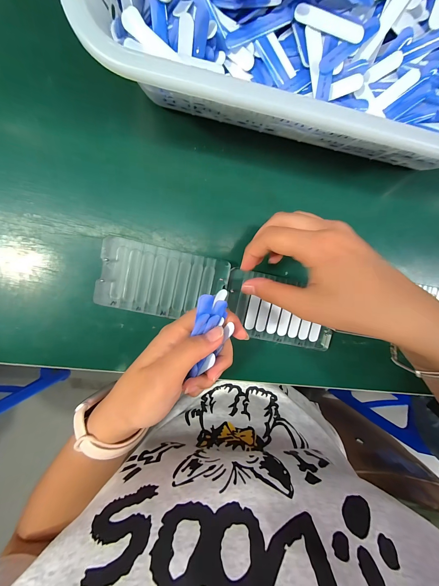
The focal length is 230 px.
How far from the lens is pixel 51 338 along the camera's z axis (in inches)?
9.29

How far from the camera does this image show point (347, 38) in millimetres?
167

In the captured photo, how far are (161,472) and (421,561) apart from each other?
0.551ft

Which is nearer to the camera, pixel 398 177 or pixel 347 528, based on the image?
pixel 347 528

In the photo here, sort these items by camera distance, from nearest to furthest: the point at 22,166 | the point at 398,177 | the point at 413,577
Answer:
the point at 413,577 → the point at 22,166 → the point at 398,177

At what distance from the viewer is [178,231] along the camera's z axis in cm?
23.4

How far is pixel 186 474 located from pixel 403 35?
36.3 cm

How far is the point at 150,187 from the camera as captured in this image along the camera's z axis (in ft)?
0.754

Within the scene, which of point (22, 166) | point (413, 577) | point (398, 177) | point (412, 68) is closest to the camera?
point (413, 577)

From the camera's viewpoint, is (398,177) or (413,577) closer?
(413,577)

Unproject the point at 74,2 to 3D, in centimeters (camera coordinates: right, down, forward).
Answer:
(-8.3, -16.6, 13.2)

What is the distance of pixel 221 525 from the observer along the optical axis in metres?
0.146

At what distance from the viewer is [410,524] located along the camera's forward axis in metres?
0.149

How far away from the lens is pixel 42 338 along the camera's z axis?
235 mm

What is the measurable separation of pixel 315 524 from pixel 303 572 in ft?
0.085

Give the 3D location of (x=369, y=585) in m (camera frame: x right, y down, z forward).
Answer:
(0.078, 0.153, 0.120)

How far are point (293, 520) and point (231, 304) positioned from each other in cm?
16.5

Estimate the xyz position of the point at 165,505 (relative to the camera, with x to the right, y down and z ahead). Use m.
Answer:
(-0.035, 0.141, 0.152)

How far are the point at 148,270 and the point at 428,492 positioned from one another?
0.900m

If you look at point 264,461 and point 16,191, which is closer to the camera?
point 264,461

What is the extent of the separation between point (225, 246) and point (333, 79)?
0.154 metres

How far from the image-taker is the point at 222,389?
0.946 ft

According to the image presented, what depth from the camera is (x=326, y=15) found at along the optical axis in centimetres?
16.3
